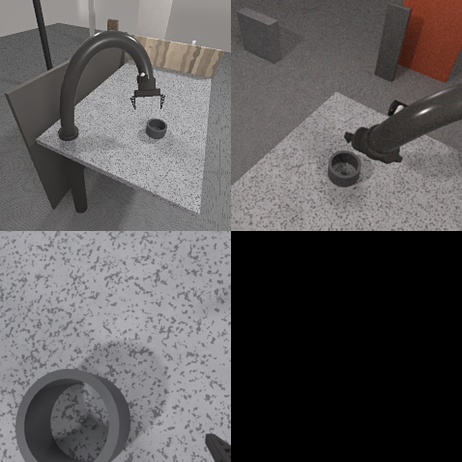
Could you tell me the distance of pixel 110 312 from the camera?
28.4 cm

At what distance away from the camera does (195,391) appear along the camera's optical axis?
9.71 inches

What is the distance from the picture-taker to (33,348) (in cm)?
29.8

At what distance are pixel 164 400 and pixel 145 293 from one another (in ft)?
0.366

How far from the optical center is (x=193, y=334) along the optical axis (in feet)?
0.846

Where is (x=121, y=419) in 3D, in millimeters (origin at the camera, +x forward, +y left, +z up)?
(221, -5, -61)

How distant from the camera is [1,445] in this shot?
0.284 m

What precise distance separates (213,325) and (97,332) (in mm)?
117

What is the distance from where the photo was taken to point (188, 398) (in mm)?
247

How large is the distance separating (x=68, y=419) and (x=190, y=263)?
0.667 feet

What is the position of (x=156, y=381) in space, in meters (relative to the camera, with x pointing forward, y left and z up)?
(0.257, -0.040, -0.034)

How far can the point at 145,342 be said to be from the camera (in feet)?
0.879

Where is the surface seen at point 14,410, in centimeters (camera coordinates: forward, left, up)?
(28.8, 10.8, -6.9)

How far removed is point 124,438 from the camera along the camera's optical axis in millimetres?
233

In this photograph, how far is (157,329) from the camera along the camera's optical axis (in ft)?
0.878
